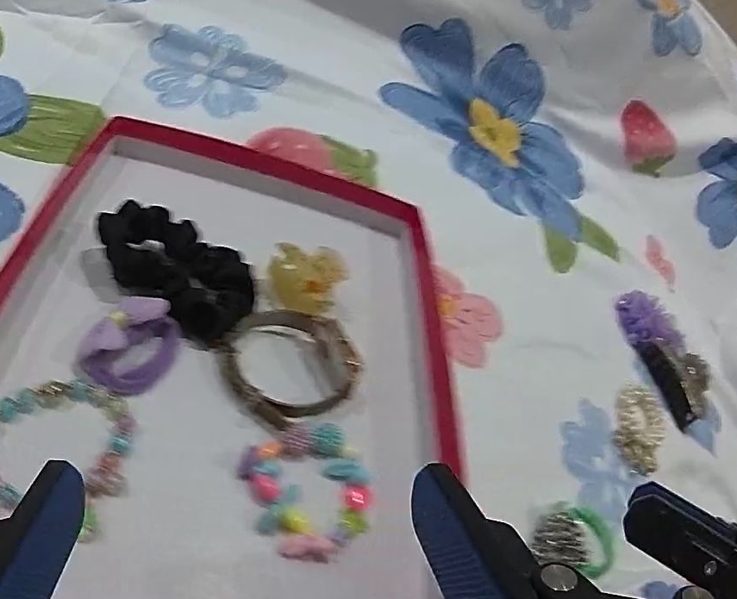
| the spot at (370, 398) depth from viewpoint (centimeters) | 26 |
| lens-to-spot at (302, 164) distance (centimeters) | 37 |
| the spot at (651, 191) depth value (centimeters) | 69 |
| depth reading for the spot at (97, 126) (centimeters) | 30 |
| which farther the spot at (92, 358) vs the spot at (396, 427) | spot at (396, 427) |
